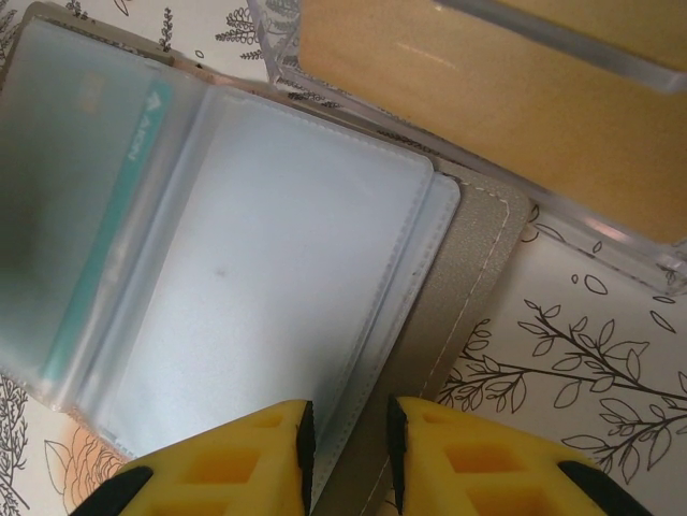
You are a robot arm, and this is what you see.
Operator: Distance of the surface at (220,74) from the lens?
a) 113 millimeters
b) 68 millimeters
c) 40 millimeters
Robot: a
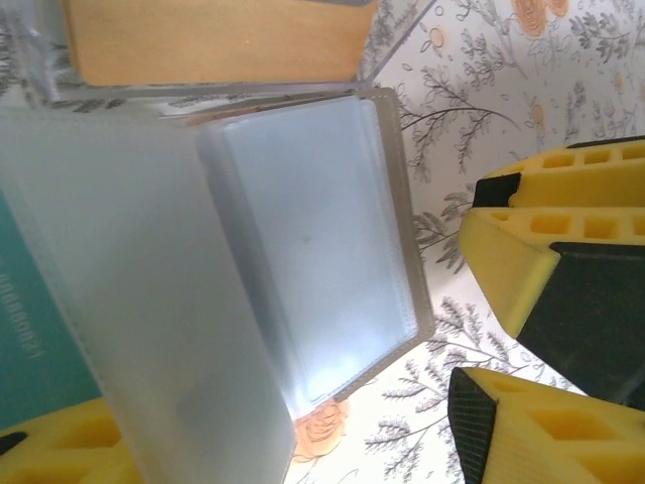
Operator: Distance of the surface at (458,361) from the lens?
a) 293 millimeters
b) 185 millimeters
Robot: b
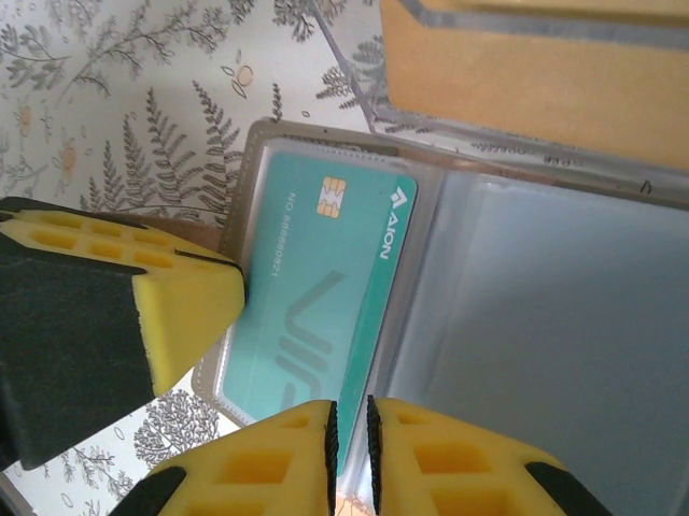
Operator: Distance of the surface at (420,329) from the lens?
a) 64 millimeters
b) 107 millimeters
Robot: b
